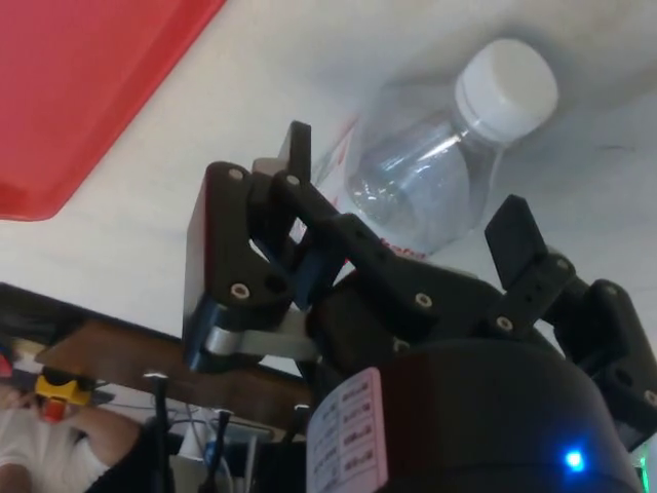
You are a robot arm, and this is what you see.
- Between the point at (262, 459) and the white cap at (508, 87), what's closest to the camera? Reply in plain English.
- Between the white cap at (508, 87) and the point at (262, 459), the nearer to the camera turns out to be the white cap at (508, 87).
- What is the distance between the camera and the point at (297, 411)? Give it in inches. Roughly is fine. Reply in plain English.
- Seen from the camera, the point at (297, 411) lies at a depth of 45 in.
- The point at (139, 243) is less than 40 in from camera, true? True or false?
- true
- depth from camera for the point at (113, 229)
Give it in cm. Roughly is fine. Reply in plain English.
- From the viewpoint of this photo, the point at (113, 229) is 45 cm away.
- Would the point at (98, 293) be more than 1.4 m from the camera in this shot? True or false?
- false
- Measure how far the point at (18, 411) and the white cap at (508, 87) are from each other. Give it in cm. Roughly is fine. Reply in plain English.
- Measured in 3D, the distance from the point at (18, 411) to the white cap at (508, 87) is 187 cm.
